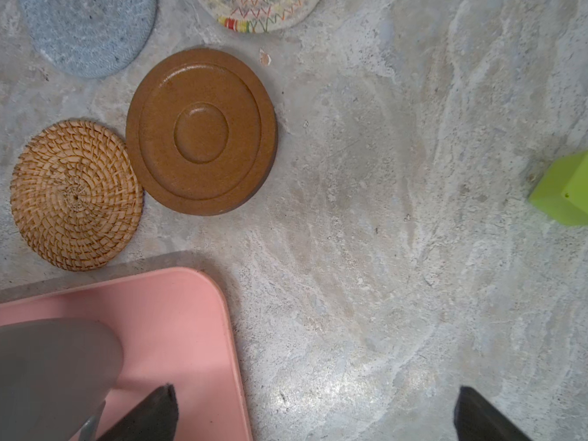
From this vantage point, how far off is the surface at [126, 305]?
22.9 cm

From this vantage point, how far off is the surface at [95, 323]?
22.5 cm

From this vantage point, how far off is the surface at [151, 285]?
22.5 cm

